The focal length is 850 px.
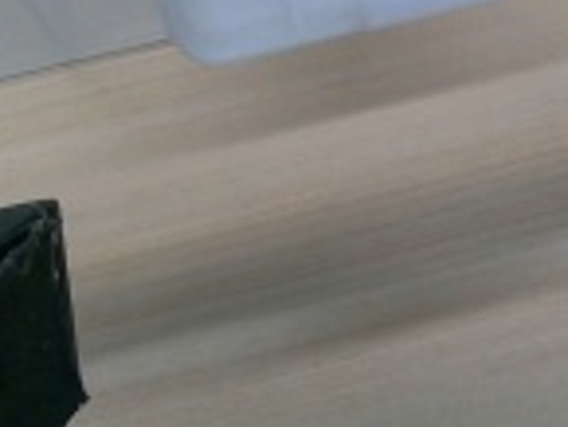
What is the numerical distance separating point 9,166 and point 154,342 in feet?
0.151

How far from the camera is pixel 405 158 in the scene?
6.44 inches

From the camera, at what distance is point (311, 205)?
16.2 centimetres

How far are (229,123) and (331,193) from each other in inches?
0.99

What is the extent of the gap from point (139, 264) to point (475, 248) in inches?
2.45

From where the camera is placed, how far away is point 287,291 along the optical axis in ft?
0.516

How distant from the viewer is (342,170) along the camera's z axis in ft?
0.538

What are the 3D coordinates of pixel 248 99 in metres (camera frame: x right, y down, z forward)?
(-0.006, -0.023, 0.171)

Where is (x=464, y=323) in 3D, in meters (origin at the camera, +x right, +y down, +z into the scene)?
(0.033, 0.020, 0.151)

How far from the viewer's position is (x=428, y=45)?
17.1cm

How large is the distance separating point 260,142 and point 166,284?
0.032m

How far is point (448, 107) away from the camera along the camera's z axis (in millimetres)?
166

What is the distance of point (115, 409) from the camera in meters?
0.154

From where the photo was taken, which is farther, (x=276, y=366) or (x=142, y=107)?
(x=142, y=107)

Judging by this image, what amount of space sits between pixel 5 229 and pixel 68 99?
9.2cm

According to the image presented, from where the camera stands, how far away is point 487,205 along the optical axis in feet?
0.519

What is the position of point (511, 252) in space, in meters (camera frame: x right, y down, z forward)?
(0.043, 0.007, 0.155)

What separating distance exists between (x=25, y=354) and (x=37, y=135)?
0.094m

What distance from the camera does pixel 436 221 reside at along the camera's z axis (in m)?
0.159
